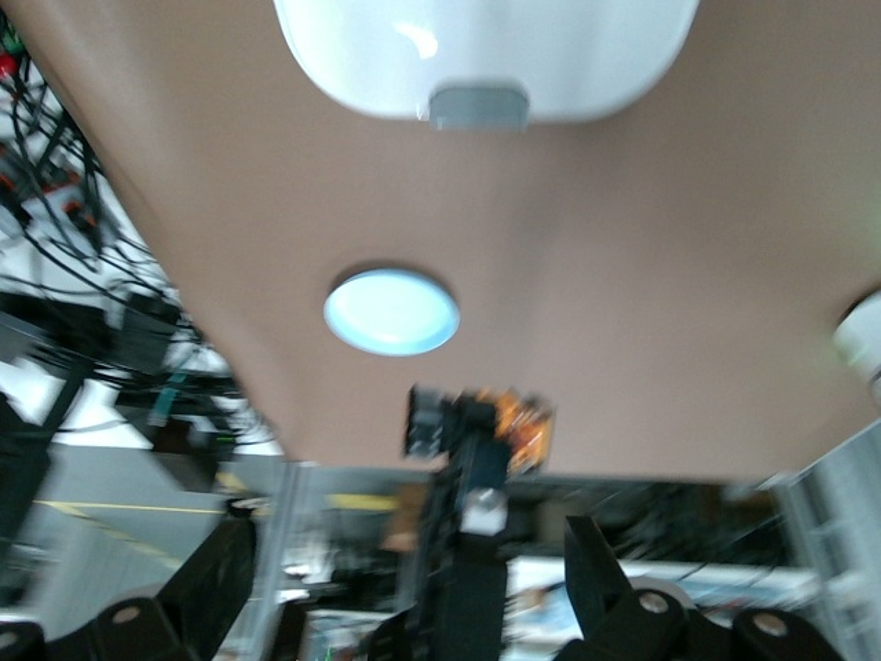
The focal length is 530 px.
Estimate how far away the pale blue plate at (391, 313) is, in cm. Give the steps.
Actual size ≈ 19.7 cm
Edges: (324, 311), (459, 311)
Apparent size = 459 − 324 = 135 px
Distance from the camera = focal length × actual size / apparent size = 530 × 19.7 / 135 = 77.3 cm
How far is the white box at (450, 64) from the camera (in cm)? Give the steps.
Actual size ≈ 23.0 cm
Edges: (299, 64), (671, 64)
Apparent size = 671 − 299 = 372 px
Distance from the camera = focal length × actual size / apparent size = 530 × 23.0 / 372 = 32.8 cm
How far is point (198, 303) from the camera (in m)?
0.796
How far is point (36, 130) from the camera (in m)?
0.552
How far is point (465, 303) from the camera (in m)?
0.759
